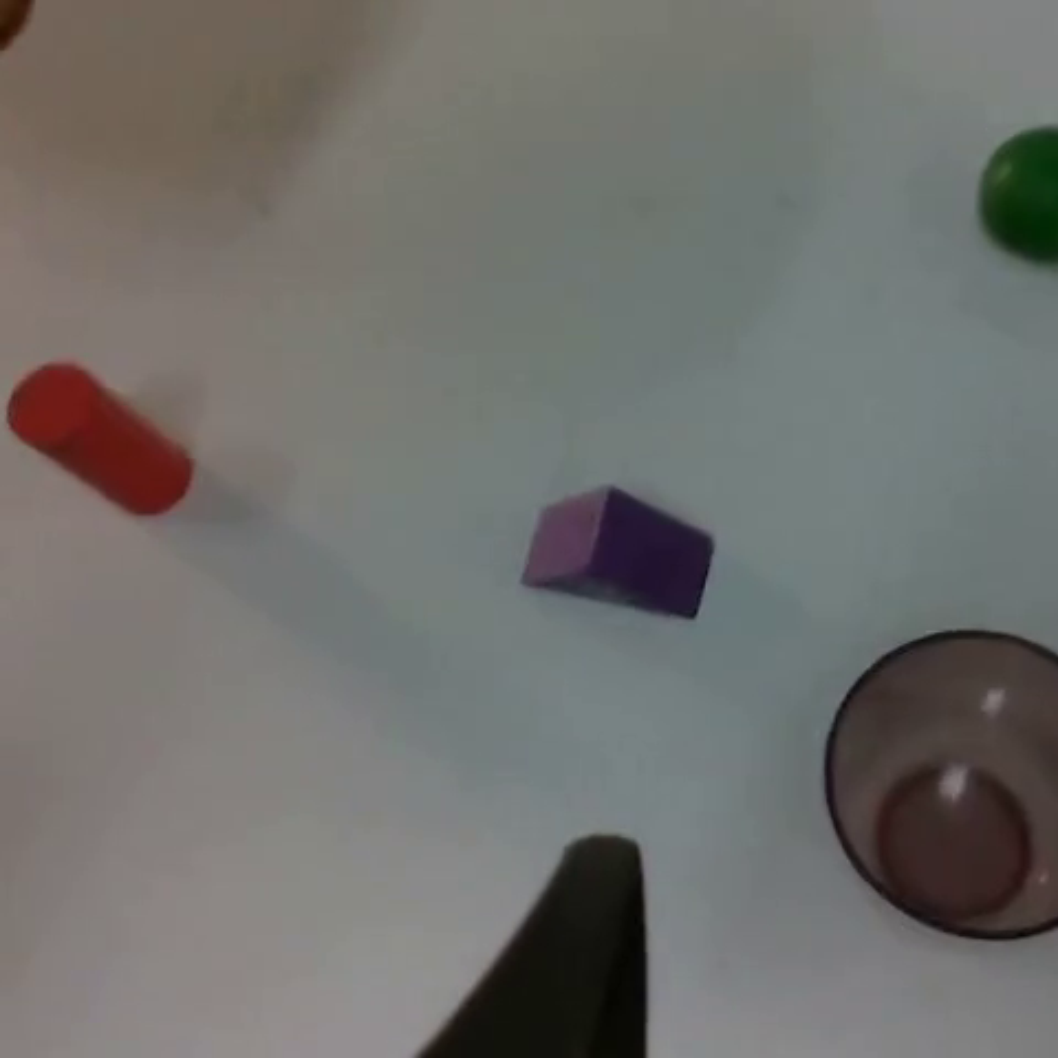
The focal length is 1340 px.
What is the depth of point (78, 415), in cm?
40.4
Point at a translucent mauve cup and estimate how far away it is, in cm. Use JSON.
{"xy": [981, 770], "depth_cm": 38.9}
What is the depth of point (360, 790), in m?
0.413
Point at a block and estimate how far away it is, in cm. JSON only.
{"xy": [605, 545], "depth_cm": 40.3}
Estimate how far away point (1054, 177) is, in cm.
43.0
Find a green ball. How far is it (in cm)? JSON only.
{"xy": [1050, 192], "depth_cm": 43.1}
